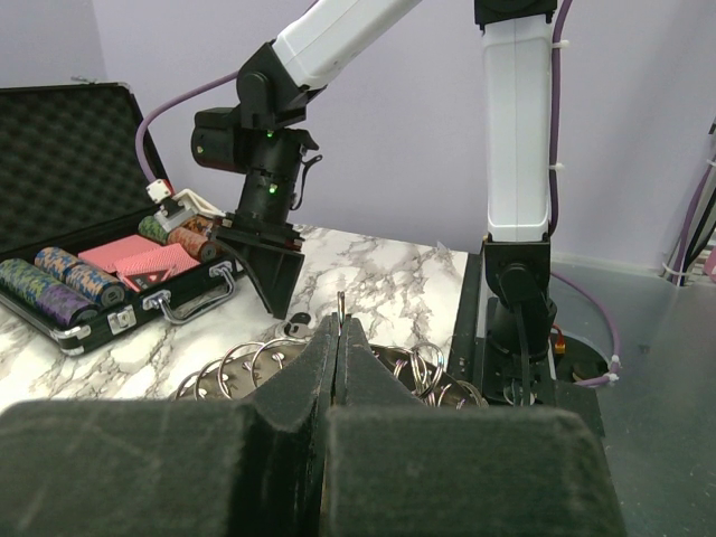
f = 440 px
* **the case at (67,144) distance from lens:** 0.630m
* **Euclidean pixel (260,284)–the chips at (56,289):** 0.230m
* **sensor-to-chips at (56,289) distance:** 0.486m
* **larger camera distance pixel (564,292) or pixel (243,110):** pixel (564,292)
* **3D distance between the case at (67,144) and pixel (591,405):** 0.756m
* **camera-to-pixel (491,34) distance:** 0.354m
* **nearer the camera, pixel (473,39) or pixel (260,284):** pixel (260,284)
